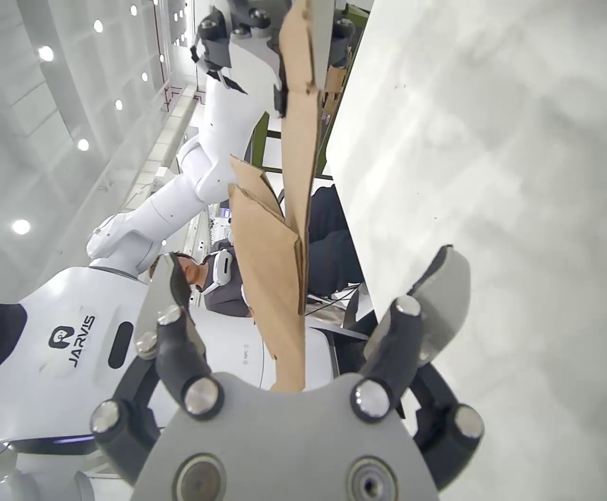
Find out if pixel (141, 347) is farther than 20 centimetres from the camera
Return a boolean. false
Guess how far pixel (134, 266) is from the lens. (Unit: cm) about 49.4 centimetres
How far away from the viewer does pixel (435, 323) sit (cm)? about 7.2 centimetres
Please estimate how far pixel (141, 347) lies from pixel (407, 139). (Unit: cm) about 35.1 centimetres
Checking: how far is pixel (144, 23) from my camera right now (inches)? about 199.5 inches
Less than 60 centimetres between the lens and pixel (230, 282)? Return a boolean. false
